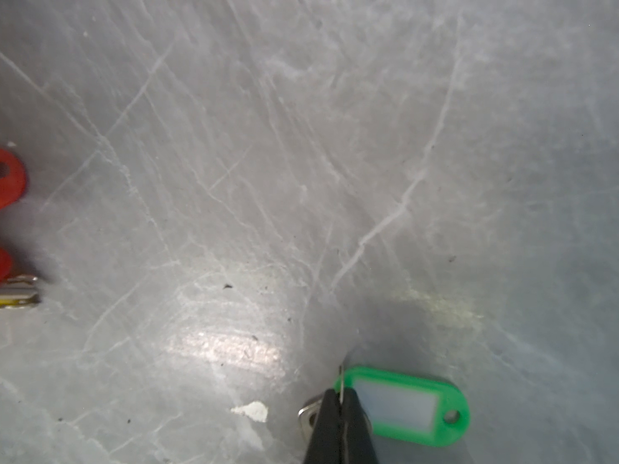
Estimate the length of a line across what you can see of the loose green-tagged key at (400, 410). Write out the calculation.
Actual span: about 2.3 cm
Endpoints: (395, 439), (407, 374)
Span in the image = sqrt((407 - 395)^2 + (439 - 374)^2) = 66 px
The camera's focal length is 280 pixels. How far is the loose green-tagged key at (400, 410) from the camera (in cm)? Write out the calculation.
Distance from the camera = focal length * actual span / span in the image = 280 * 2.3 / 66 = 9.8 cm
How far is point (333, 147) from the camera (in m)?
0.096
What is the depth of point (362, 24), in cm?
9.3
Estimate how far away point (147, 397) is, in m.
0.106
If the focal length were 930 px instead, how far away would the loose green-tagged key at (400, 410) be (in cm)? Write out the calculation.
Distance from the camera = focal length * actual span / span in the image = 930 * 2.3 / 66 = 32.4 cm
